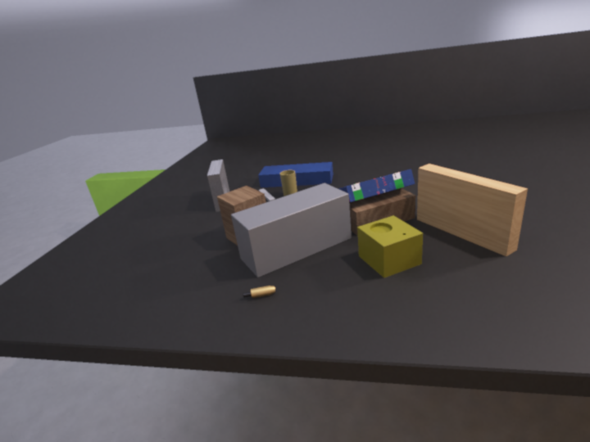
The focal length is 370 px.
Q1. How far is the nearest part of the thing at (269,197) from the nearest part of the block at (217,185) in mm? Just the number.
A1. 66

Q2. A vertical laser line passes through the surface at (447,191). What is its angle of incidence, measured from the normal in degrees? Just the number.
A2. 90

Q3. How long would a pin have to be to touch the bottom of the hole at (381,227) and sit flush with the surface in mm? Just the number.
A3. 5

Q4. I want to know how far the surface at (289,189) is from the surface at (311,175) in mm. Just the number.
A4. 80

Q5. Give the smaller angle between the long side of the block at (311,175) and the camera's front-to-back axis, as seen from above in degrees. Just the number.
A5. 77

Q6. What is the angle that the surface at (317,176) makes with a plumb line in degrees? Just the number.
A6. 1

